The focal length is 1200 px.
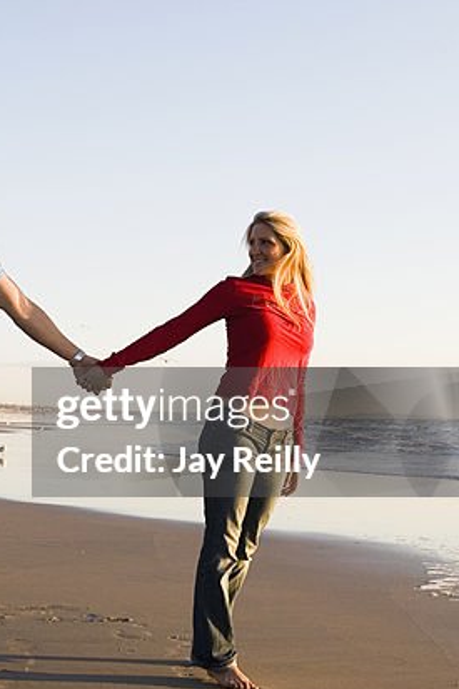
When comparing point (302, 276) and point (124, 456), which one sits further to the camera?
point (124, 456)

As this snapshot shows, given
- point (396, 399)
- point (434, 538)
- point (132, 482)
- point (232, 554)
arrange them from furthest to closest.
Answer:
point (396, 399), point (132, 482), point (434, 538), point (232, 554)

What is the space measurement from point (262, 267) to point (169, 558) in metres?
3.70

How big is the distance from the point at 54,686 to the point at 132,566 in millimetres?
3288

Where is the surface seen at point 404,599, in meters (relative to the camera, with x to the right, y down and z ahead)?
(0.99, 1.43, 7.26)

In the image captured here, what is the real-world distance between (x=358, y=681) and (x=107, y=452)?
52.7 feet

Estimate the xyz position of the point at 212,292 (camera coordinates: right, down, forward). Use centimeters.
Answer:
(-8, -23, 548)

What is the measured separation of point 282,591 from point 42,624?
184cm

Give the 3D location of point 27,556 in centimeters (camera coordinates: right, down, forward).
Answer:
(-137, 141, 833)

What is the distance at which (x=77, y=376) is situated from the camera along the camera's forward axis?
6.10m

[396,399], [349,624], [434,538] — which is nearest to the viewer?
[349,624]

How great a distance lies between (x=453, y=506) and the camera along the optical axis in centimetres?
1347

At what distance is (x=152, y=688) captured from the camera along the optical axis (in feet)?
16.4

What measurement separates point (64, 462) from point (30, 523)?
29.7ft

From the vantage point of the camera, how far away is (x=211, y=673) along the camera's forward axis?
5.14 meters

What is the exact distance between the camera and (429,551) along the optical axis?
9.46 m

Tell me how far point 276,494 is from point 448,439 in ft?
93.9

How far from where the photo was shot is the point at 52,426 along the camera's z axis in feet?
143

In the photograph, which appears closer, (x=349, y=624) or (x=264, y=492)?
(x=264, y=492)

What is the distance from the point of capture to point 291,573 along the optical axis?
8118 millimetres

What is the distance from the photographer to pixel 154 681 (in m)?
5.11

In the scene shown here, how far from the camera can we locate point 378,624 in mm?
6496

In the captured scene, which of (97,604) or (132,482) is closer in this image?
(97,604)
